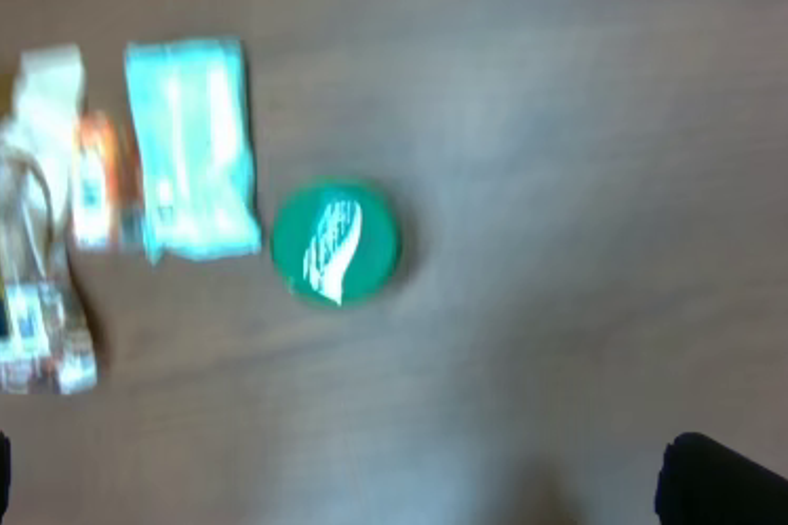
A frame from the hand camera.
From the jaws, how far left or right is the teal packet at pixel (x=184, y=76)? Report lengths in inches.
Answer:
Left: 3.7 inches
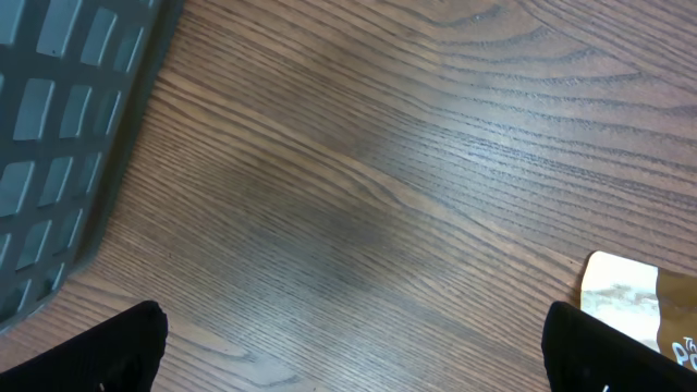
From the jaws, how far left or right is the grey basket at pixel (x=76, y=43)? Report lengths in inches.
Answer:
Left: 4.6 inches
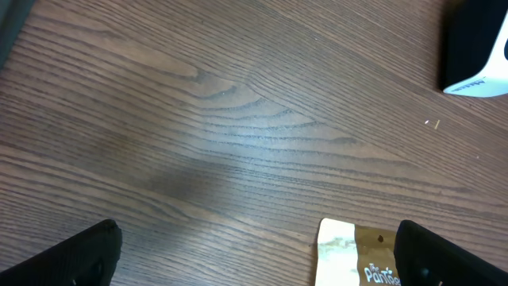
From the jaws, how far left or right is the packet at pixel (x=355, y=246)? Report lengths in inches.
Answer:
Right: 4.3 inches
